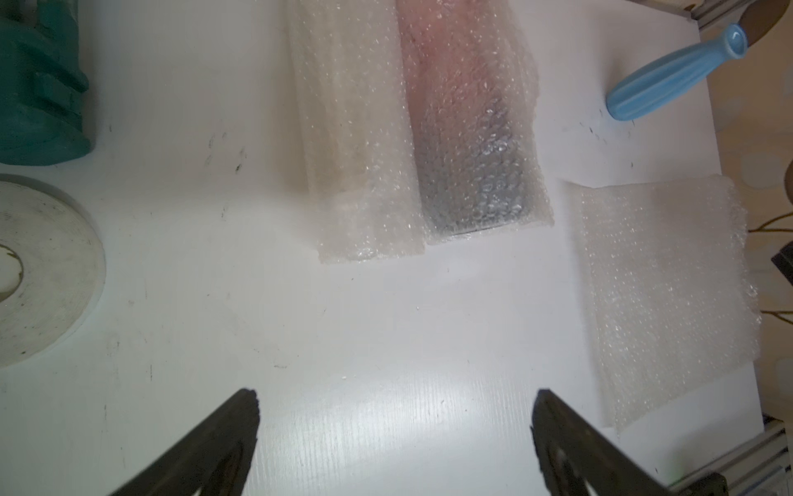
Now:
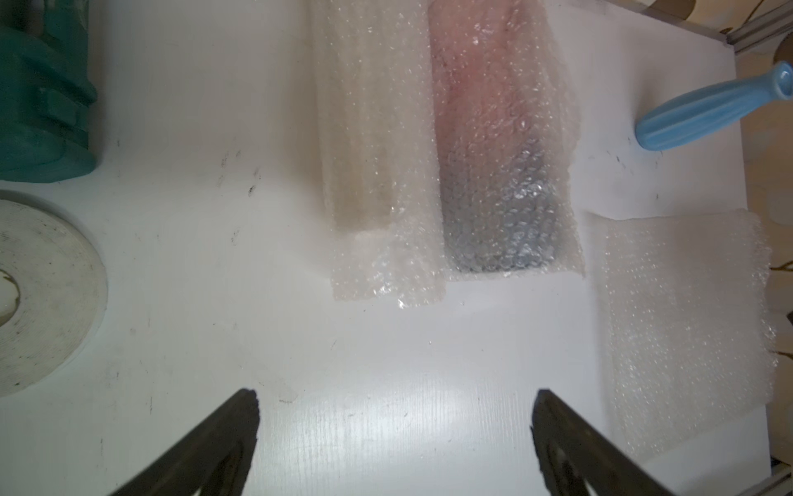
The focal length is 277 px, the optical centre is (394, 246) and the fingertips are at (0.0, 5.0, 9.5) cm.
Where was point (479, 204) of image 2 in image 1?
[450, 163]
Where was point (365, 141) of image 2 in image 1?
[339, 107]
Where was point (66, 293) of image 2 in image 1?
[66, 267]
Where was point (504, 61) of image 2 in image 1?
[466, 30]
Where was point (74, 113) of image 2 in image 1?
[68, 96]
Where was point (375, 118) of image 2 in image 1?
[347, 86]
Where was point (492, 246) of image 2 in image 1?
[464, 200]
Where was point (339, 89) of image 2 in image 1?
[313, 62]
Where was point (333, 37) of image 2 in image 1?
[305, 16]
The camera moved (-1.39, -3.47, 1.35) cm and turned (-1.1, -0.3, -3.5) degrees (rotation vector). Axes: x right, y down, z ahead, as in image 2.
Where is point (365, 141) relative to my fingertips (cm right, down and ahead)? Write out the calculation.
In image 1: (339, 107)
Lens distortion: small, but non-square pixels can throw off triangulation
Depth ≈ 18.9 cm
Right of the camera ≈ -2.0 cm
Down from the camera ≈ -6.7 cm
From the fingertips = (right, down, depth) - fingertips = (-2.0, -6.7, 18.9) - (0.0, 5.0, 9.5) = (-2.0, -11.7, 9.4) cm
Is that point where the fingertips would close? no
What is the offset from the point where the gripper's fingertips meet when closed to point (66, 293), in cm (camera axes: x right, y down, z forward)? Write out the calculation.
In image 1: (66, 267)
Lens distortion: small
Without the rotation = (66, 267) rotated by (1.1, 0.3, 3.5) degrees = (69, 242)
Parallax in y = 242 - 293 = -51 px
Pixels from centre = 242 - 246 = -4 px
Depth = (focal length × move down - pixels from centre × move ahead) / parallax = (277 × (-3.47) - (-4) × 1.35) / (-51) = (-961.19 - (-5.4)) / (-51) = -955.79 / (-51) = 18.7 cm
Right of the camera ≈ -22.3 cm
Down from the camera ≈ 3.0 cm
From the fingertips = (right, down, depth) - fingertips = (-22.3, 3.0, 18.7) - (0.0, 5.0, 9.5) = (-22.3, -2.0, 9.2) cm
Is that point where the fingertips would close? no
